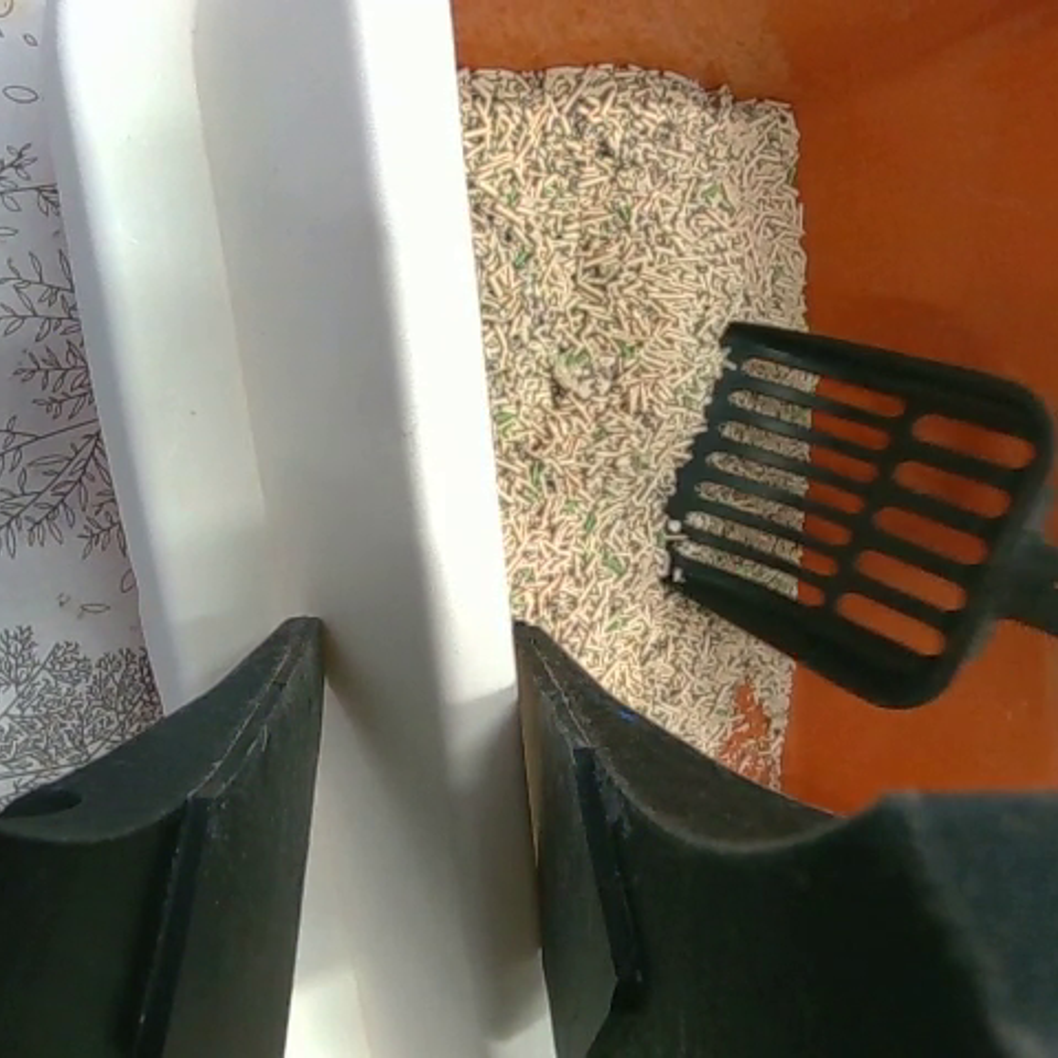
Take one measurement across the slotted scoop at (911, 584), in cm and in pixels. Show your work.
True size ≈ 10.3 cm
Opposite edges: (883, 703), (963, 368)
Apparent size = √((963 − 883)² + (703 − 368)²) = 344 px
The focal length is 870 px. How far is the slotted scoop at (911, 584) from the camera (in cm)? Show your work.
Depth = focal length × true size ÷ apparent size = 870 × 10.3 ÷ 344 = 26.0 cm
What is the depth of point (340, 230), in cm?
10.9
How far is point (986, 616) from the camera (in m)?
0.24
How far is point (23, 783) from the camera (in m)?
0.25
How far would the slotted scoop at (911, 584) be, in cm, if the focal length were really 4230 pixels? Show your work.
Depth = focal length × true size ÷ apparent size = 4230 × 10.3 ÷ 344 = 126.7 cm
